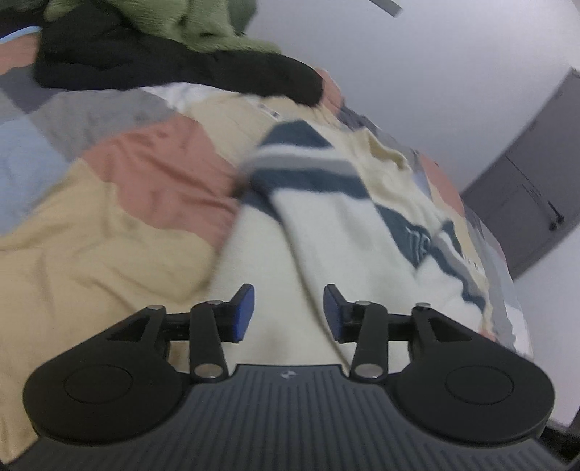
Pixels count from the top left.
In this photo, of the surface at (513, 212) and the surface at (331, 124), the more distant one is the surface at (513, 212).
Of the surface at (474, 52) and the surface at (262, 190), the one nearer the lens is the surface at (262, 190).
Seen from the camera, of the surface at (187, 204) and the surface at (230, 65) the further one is the surface at (230, 65).
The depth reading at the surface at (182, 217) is 23 cm.
